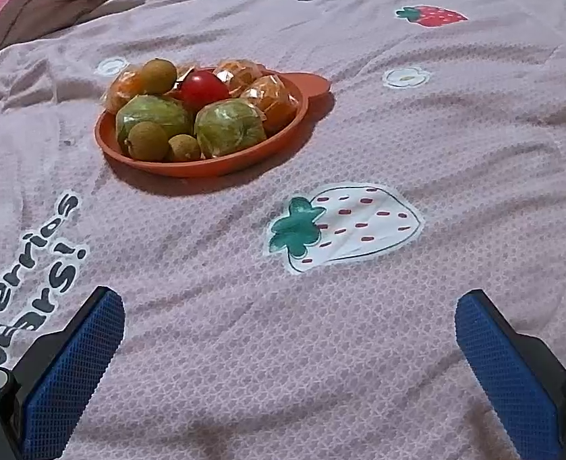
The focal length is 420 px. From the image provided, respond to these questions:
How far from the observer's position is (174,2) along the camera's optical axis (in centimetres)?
46.3

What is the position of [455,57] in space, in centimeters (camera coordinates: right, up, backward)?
(13.8, 13.5, -29.0)

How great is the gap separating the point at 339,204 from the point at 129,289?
4.61 inches

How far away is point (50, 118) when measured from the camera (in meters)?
0.319

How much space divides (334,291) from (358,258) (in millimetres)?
21

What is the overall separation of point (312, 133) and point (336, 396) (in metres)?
0.161

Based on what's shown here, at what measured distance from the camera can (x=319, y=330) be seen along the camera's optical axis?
16.8cm

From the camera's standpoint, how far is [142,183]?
251mm

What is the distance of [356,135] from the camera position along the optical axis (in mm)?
245

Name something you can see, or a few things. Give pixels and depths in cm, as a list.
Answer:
- orange plate (257, 157): 23.5 cm
- red tomato (203, 90): 25.5 cm

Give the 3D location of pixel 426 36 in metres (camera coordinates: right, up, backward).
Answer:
(0.126, 0.166, -0.317)

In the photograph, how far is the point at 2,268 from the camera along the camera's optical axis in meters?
0.213

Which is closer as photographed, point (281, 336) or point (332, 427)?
point (332, 427)

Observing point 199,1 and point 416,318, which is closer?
point 416,318

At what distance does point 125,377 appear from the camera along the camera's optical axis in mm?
162

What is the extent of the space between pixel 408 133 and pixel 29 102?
0.358m

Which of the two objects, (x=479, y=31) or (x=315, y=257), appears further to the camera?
(x=479, y=31)

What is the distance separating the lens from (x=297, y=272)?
0.194 m
